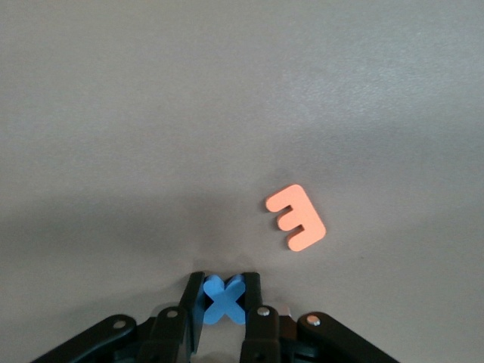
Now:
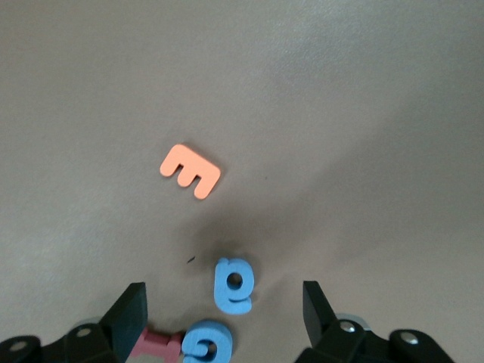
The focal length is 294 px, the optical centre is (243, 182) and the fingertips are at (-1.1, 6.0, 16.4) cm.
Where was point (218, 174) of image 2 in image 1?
[322, 234]
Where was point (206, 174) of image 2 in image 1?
[310, 228]
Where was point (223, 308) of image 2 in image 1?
out of view
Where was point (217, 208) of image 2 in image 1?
[303, 268]
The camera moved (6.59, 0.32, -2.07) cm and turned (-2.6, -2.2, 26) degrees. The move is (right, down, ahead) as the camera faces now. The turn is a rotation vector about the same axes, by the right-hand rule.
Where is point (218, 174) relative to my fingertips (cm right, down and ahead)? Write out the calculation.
In image 1: (322, 234)
Lens distortion: small
Corrected for the turn = (322, 234) rotated by (2.6, 2.2, -26) degrees = (346, 179)
Parallax in x = 346 − 218 = 128 px
Pixels from centre = 346 − 243 = 103 px
Depth = (focal length × move right − pixels from centre × move ahead) / parallax = (294 × 6.59 − 103 × (-2.07)) / 128 = (1937.46 − (-213.21)) / 128 = 2150.67 / 128 = 16.8 cm
Right of the camera = (x − centre x) × depth / focal length = (218 − 243) × 16.8 / 294 = -1.4 cm
Down from the camera = (y − centre y) × depth / focal length = (174 − 182) × 16.8 / 294 = -0.5 cm
Offset = (right, down, depth) − fingertips = (-1.4, -0.5, 16.8) − (-1.1, 6.0, 16.4) = (-0.3, -6.5, 0.4) cm
Between the fingers? no
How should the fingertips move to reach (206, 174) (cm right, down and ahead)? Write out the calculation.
In image 1: (310, 228)
Lens distortion: small
Corrected for the turn = (310, 228) rotated by (2.6, 2.2, -26) degrees = (332, 179)
Parallax in x = 332 − 206 = 126 px
Pixels from centre = 332 − 243 = 89 px
Depth = (focal length × move right − pixels from centre × move ahead) / parallax = (294 × 6.59 − 89 × (-2.07)) / 126 = (1937.46 − (-184.23)) / 126 = 2121.69 / 126 = 16.8 cm
Right of the camera = (x − centre x) × depth / focal length = (206 − 243) × 16.8 / 294 = -2.1 cm
Down from the camera = (y − centre y) × depth / focal length = (174 − 182) × 16.8 / 294 = -0.5 cm
Offset = (right, down, depth) − fingertips = (-2.1, -0.5, 16.8) − (-1.1, 6.0, 16.4) = (-1.0, -6.5, 0.4) cm
Between the fingers? no
